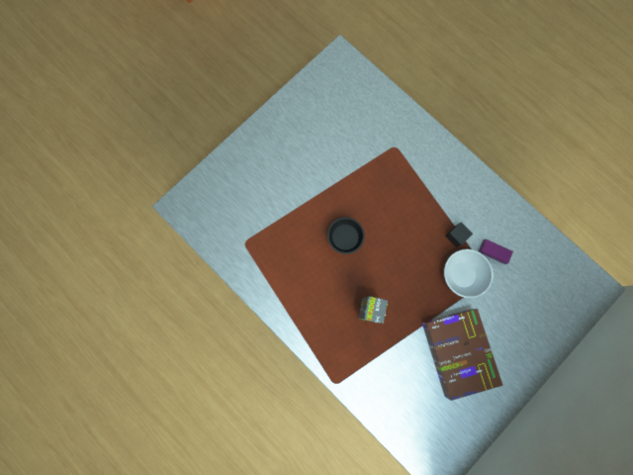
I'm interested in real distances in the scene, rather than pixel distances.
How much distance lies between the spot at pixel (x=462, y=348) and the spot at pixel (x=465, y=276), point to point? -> about 0.157 metres
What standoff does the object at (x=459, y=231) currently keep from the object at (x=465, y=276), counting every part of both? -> about 0.011 metres
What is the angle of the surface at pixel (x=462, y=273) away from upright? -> about 90 degrees
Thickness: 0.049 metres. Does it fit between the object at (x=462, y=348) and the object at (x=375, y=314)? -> yes
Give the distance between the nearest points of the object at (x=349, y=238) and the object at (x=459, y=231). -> about 0.180 metres
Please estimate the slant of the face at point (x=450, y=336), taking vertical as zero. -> about 90 degrees
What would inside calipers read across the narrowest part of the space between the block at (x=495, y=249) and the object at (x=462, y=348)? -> about 0.122 metres
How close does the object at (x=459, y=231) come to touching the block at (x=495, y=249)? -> about 0.033 metres
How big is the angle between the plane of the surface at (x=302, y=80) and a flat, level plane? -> about 0 degrees
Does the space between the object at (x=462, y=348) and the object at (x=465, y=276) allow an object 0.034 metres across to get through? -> no
